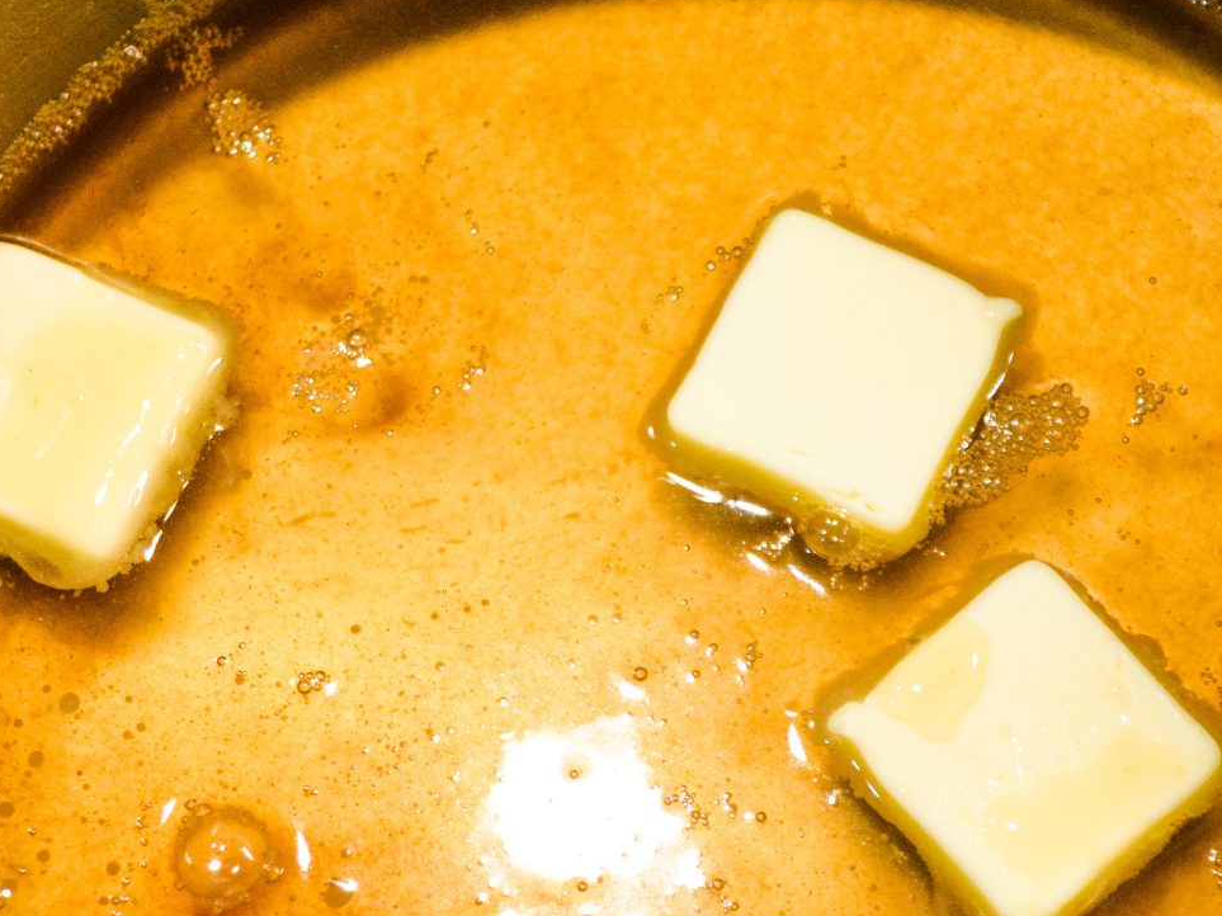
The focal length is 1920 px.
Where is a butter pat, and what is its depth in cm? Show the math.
Pixel: (839, 383)
Opposite edges: (762, 497), (924, 263)
Apparent size = √((924 − 762)² + (497 − 263)²) = 285 px
True size ≈ 3.5 cm
Depth = focal length × true size ÷ apparent size = 1920 × 3.5 ÷ 285 = 23.6 cm
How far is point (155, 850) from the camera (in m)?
0.235
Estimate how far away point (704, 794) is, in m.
0.235
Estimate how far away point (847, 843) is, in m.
0.233
